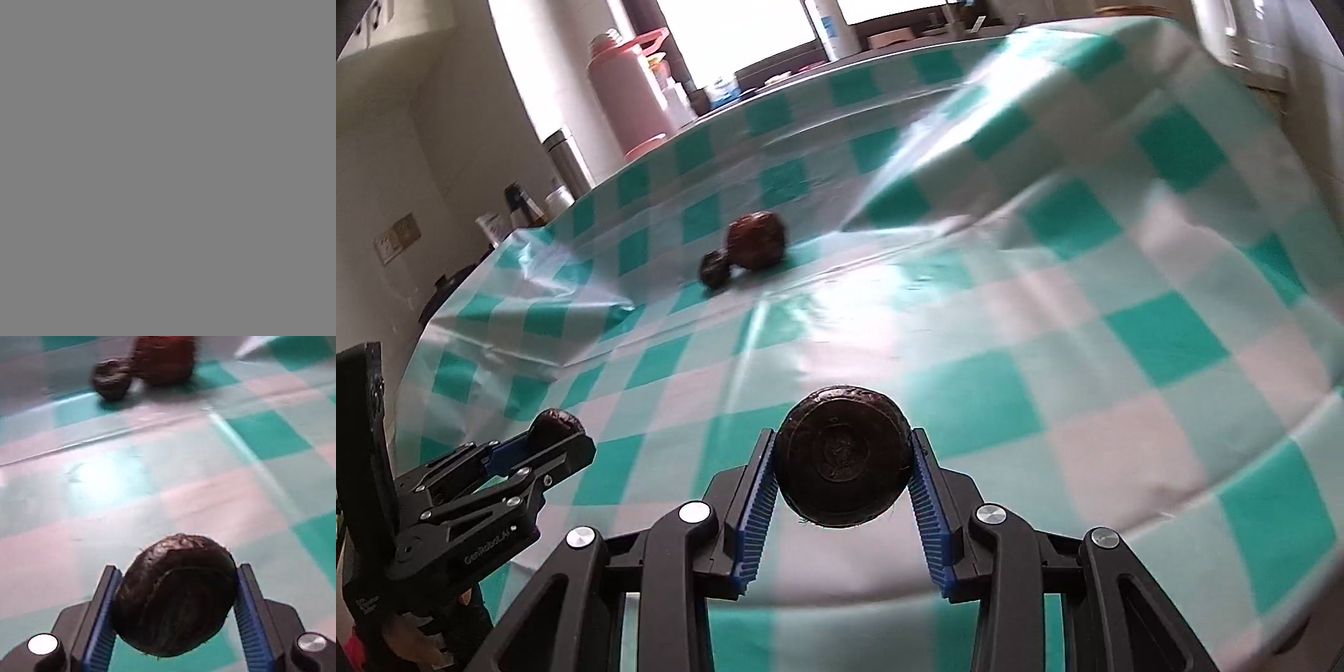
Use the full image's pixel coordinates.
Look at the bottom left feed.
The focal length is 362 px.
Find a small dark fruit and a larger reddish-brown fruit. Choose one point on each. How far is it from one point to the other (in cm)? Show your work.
Small dark fruit: pixel (112, 379), depth ≈ 30.7 cm
Larger reddish-brown fruit: pixel (165, 355), depth ≈ 30.4 cm
Gap across the image ≈ 5.1 cm
Depth gap = 30.7 - 30.4 = 0.3 cm
Total distance = sqrt(gap across the image^2 + depth gap^2) = sqrt(5.1^2 + 0.3^2) = 5.1 cm
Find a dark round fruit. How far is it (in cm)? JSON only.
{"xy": [174, 596], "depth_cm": 10.2}
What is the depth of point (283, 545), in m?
0.183
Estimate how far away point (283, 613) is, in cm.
9.2
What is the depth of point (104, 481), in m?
0.231
